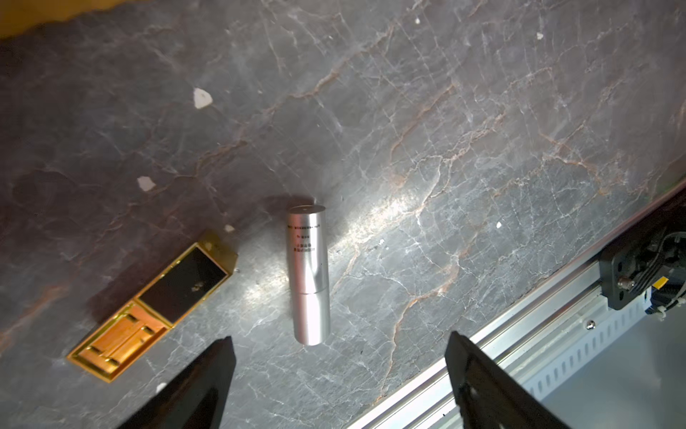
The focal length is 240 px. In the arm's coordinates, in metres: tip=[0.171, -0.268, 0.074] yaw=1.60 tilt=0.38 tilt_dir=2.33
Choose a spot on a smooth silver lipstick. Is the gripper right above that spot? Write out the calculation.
Smooth silver lipstick: at (308, 274)
Spot straight below the gripper: (317, 287)
Gap right in the image ≈ -0.006 m
Gap up in the image ≈ 0.008 m
Image right, in the arm's axes = (cos(yaw), sin(yaw)) = (cos(1.60), sin(1.60)) = (-0.029, 1.000)
Image up, in the arm's axes = (-sin(yaw), cos(yaw)) = (-1.000, -0.029)
Move = gap right × image right + gap up × image up = -0.006 × (-0.029, 1.000) + 0.008 × (-1.000, -0.029) = (-0.008, -0.006) m
New position = tip + move = (0.171, -0.268) + (-0.008, -0.006) = (0.163, -0.274) m
Distance to move = √((-0.008)² + (-0.006)²) = 0.010 m
Lined up (within 0.02 m)? 0.010 < 0.02, so yes
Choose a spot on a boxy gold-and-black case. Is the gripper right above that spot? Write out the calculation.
Boxy gold-and-black case: at (156, 304)
Spot straight below the gripper: (317, 287)
Gap right in the image ≈ -0.078 m
Gap up in the image ≈ 0.006 m (as if seen from straight overhead; perspective puts the point's pixel below the landing spot)
Image right, in the arm's axes = (cos(yaw), sin(yaw)) = (cos(1.60), sin(1.60)) = (-0.029, 1.000)
Image up, in the arm's axes = (-sin(yaw), cos(yaw)) = (-1.000, -0.029)
Move = gap right × image right + gap up × image up = -0.078 × (-0.029, 1.000) + 0.006 × (-1.000, -0.029) = (-0.004, -0.078) m
New position = tip + move = (0.171, -0.268) + (-0.004, -0.078) = (0.167, -0.346) m
Distance to move = √((-0.004)² + (-0.078)²) = 0.078 m
Lined up (within 0.02 m)? 0.078 ≥ 0.02, so no
